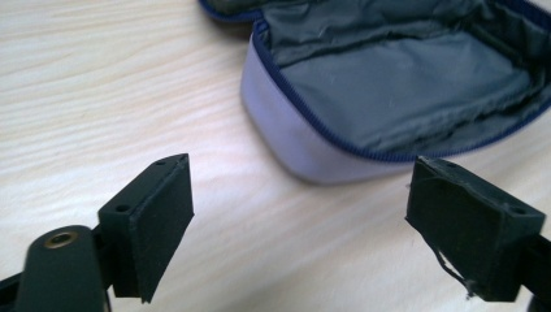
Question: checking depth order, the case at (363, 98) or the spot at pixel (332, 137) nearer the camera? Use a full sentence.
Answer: The case at (363, 98) and the spot at pixel (332, 137) differ in depth, and the closer of them is the spot at pixel (332, 137).

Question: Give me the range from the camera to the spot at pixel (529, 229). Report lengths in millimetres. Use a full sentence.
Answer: The spot at pixel (529, 229) sits 64 mm from the camera.

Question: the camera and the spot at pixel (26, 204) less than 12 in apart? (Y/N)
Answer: Y

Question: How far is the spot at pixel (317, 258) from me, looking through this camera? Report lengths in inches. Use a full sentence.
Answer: From where the picture was taken, the spot at pixel (317, 258) is about 6 in away.

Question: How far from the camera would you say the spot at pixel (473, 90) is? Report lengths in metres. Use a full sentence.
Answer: The distance from the camera to the spot at pixel (473, 90) is 0.21 m.

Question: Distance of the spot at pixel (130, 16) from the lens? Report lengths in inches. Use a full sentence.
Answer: The spot at pixel (130, 16) appears at a camera distance of 9 in.

